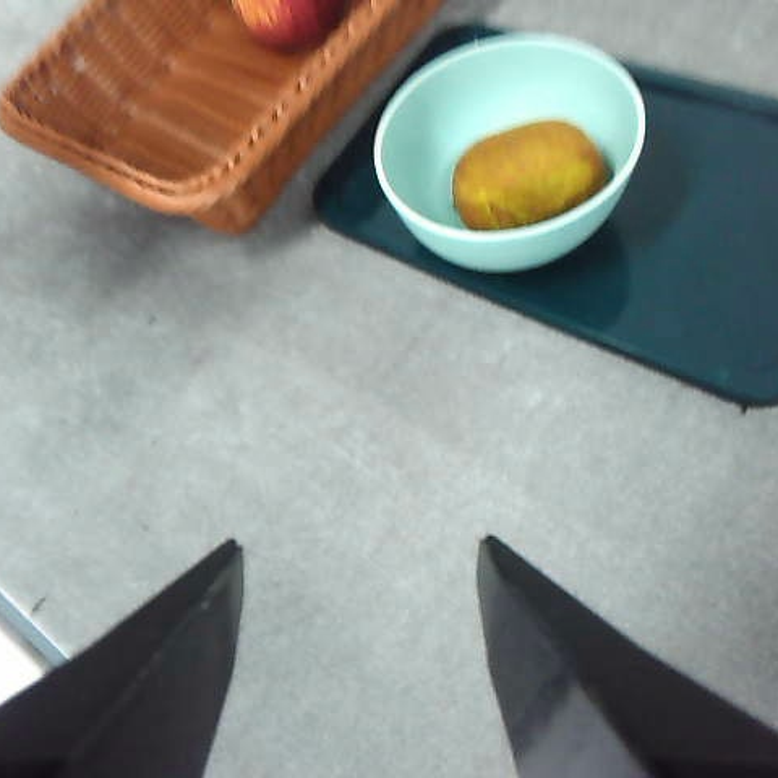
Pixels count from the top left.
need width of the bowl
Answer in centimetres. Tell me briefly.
Roughly 12.2 cm.

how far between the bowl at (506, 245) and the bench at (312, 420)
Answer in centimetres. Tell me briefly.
Just about 12.3 cm.

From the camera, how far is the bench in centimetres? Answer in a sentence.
The depth is 35.7 cm.

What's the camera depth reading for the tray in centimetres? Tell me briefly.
About 33.5 cm from the camera.

